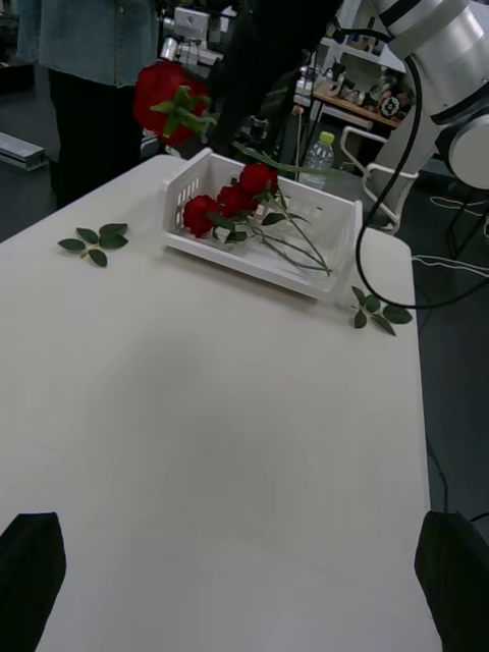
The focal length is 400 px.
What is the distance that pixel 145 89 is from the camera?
0.49 meters

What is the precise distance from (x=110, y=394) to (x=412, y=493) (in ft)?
1.29

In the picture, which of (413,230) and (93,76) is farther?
(413,230)

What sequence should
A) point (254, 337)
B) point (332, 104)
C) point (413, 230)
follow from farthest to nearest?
point (413, 230), point (332, 104), point (254, 337)

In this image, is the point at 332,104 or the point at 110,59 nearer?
the point at 110,59

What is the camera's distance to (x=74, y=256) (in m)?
0.68

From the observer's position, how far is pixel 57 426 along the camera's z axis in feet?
1.46

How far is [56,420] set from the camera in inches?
17.70

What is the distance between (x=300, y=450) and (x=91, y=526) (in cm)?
25.0

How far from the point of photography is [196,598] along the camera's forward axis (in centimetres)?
35.5

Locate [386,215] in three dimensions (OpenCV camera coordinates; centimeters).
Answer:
(67.5, -51.9, 186.2)

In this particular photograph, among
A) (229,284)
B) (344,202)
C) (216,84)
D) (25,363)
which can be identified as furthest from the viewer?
(344,202)

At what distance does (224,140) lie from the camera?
0.46m

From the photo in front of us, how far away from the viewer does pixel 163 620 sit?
0.34 m

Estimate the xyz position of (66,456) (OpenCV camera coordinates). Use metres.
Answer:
(-0.187, 0.139, 0.422)

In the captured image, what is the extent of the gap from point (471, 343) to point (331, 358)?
1901 mm

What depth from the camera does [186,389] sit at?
527 millimetres

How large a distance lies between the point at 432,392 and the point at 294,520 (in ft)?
5.33

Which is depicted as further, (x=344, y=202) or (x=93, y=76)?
(x=93, y=76)

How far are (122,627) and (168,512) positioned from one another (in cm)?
10.0

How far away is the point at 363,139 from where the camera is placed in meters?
2.28

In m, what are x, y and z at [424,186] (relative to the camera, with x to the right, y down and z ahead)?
(1.782, -1.367, 3.887)

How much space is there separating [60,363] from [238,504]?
282 mm
